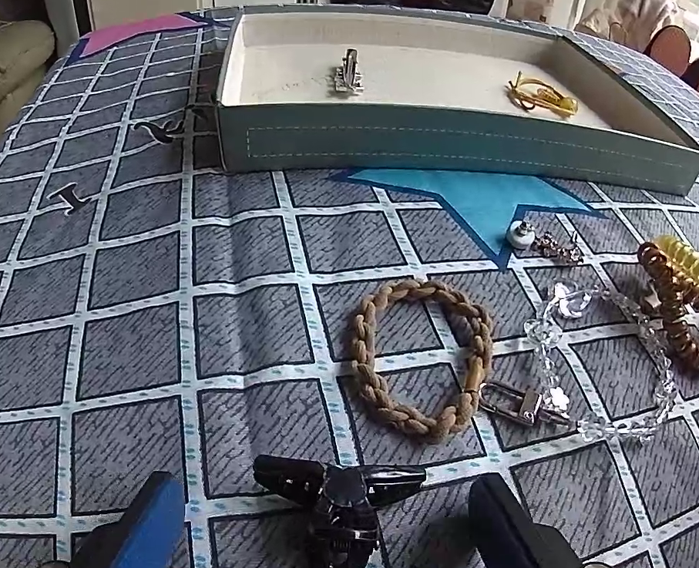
* **distant one of the surface at <259, 61>, the surface at <395, 355>:** the surface at <259, 61>
* **distant one of the surface at <7, 413>, the surface at <176, 234>:** the surface at <176, 234>
* **distant one of the surface at <387, 407>, the surface at <11, 151>:** the surface at <11, 151>
